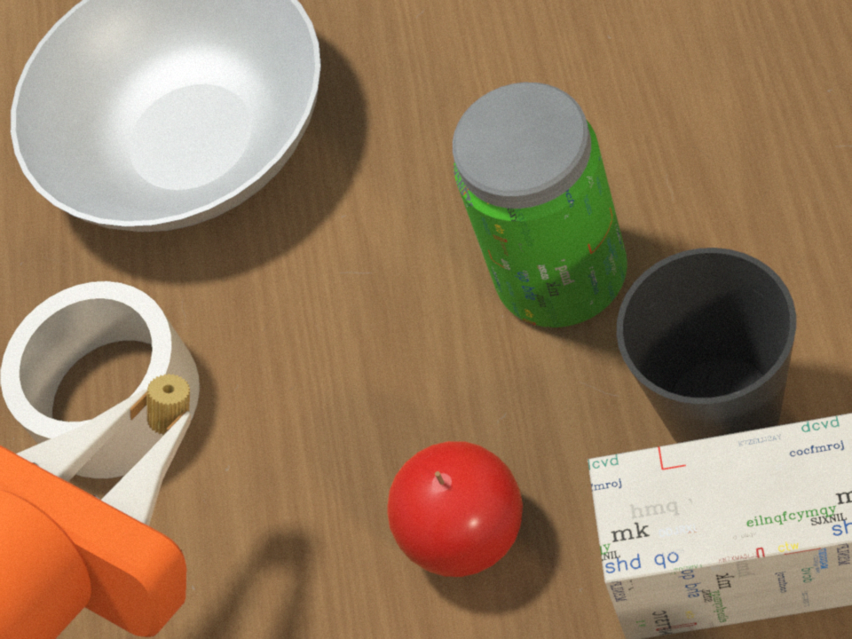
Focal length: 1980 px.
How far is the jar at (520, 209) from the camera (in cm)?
99.7
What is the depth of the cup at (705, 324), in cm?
96.4
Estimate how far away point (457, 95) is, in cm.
116.2
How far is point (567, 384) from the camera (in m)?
1.051
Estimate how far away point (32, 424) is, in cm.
105.5
